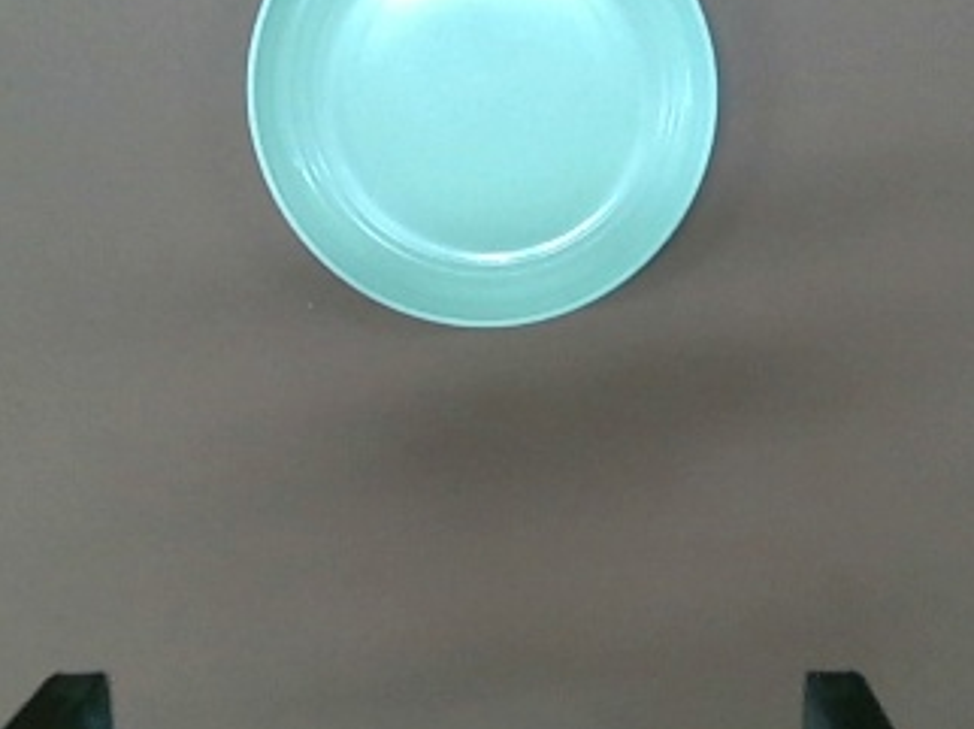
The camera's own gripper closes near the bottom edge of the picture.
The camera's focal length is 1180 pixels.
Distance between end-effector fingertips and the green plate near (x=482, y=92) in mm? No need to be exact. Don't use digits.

three hundred sixty-six millimetres

